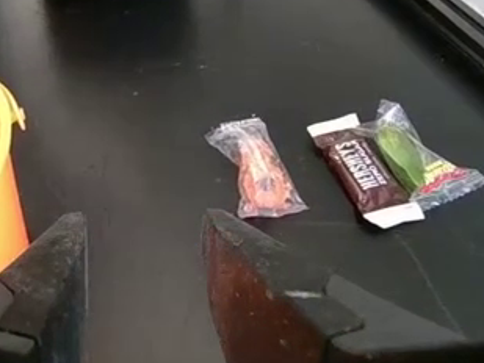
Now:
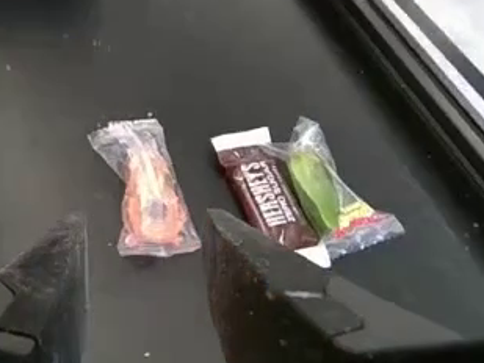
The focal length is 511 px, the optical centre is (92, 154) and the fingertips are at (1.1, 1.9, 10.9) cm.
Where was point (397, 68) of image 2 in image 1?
[474, 49]
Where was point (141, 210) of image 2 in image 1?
[254, 184]
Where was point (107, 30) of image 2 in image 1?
[211, 55]
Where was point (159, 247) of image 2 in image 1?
[271, 210]
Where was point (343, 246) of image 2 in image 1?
[434, 199]
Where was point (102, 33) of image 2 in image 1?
[207, 58]
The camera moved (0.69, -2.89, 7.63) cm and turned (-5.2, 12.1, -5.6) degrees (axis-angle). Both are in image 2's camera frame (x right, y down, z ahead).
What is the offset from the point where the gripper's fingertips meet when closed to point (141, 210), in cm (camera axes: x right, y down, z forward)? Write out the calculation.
Match in image 1: (254, 184)
Lens distortion: small
Without the rotation = (254, 184) rotated by (5.2, -12.1, 5.6) degrees = (140, 147)
Shift in y = 147 - 210 = -63 px
Pixels from centre = 147 - 154 = -7 px
Depth = (focal length * move down - pixels from centre * move ahead) / shift = (511 * (-2.89) - (-7) * 7.63) / (-63) = (-1476.79 - (-53.41)) / (-63) = -1423.38 / (-63) = 22.6 cm
Right of the camera = (x - centre x) * depth / focal length = (141 - 92) * 22.6 / 511 = 2.2 cm
Down from the camera = (y - centre y) * depth / focal length = (210 - 154) * 22.6 / 511 = 2.5 cm
Offset = (right, down, depth) - fingertips = (2.2, 2.5, 22.6) - (1.1, 1.9, 10.9) = (1.1, 0.6, 11.7) cm
Between the fingers? no
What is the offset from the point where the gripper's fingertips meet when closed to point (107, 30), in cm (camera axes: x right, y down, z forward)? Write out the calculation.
Match in image 1: (211, 55)
Lens distortion: small
Without the rotation = (211, 55) rotated by (5.2, -12.1, 5.6) degrees = (114, 16)
Shift in y = 16 - 30 = -14 px
Pixels from centre = 16 - 154 = -138 px
Depth = (focal length * move down - pixels from centre * move ahead) / shift = (511 * (-2.89) - (-138) * 7.63) / (-14) = (-1476.79 - (-1052.94)) / (-14) = -423.85 / (-14) = 30.3 cm
Right of the camera = (x - centre x) * depth / focal length = (107 - 92) * 30.3 / 511 = 0.9 cm
Down from the camera = (y - centre y) * depth / focal length = (30 - 154) * 30.3 / 511 = -7.4 cm
Offset = (right, down, depth) - fingertips = (0.9, -7.4, 30.3) - (1.1, 1.9, 10.9) = (-0.2, -9.3, 19.4) cm
Between the fingers? no
